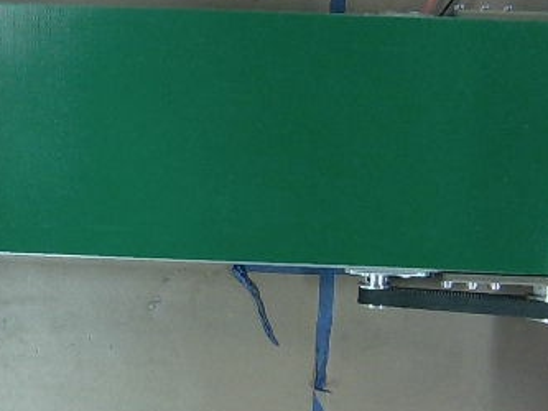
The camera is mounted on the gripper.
### Work out which of pixel (525, 327) and pixel (280, 155) is closer to the camera.
pixel (280, 155)

### Estimate depth: pixel (10, 405). I need it in inches. Roughly is fine. Don't use digits.
twenty inches

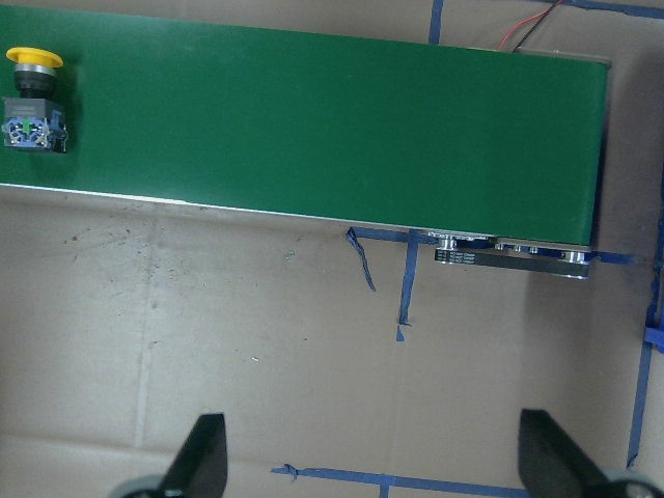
### Work out which of pixel (332, 43) and pixel (75, 195) is closer to the camera.
pixel (332, 43)

### Estimate depth: pixel (79, 190). I need it in inches. Roughly is fine. Don't use digits.
sixteen inches

